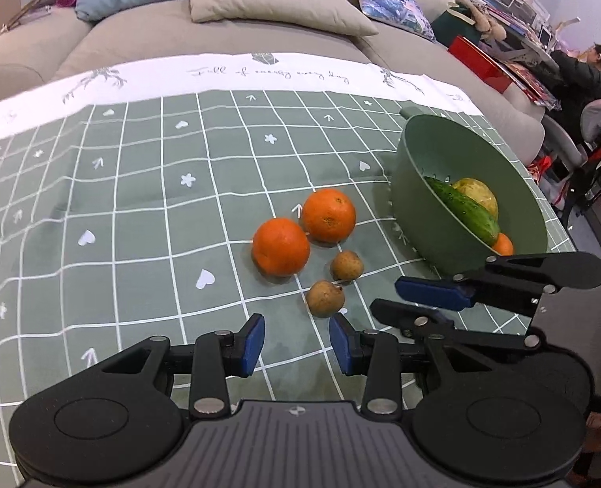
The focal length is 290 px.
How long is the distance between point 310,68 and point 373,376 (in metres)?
0.507

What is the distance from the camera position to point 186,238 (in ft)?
0.734

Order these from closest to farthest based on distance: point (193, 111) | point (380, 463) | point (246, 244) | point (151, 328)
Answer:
point (380, 463)
point (151, 328)
point (246, 244)
point (193, 111)

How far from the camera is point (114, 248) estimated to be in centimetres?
20.0

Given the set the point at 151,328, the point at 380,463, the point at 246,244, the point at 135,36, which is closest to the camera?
the point at 380,463

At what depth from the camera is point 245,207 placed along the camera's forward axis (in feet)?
0.831

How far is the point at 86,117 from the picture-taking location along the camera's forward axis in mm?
271

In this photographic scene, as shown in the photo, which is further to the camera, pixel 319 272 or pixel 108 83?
pixel 108 83

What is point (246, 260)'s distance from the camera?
8.90 inches

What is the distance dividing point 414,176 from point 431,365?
0.569 ft

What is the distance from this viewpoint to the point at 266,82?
0.388 m

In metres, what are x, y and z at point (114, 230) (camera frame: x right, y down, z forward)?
(-0.153, -0.011, 0.207)

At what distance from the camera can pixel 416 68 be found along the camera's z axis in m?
0.622

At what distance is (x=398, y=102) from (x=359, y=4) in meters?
0.785

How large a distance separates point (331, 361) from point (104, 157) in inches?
11.38

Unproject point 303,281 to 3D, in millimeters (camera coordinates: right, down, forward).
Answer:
(2, 29, 230)

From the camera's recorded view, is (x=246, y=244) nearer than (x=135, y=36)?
Yes

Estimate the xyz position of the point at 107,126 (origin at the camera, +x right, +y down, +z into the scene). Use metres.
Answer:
(-0.225, -0.140, 0.271)

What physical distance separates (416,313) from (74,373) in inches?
8.83

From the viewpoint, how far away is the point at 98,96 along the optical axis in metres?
0.302

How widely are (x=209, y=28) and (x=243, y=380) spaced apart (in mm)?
632

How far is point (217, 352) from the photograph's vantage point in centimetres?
8.9
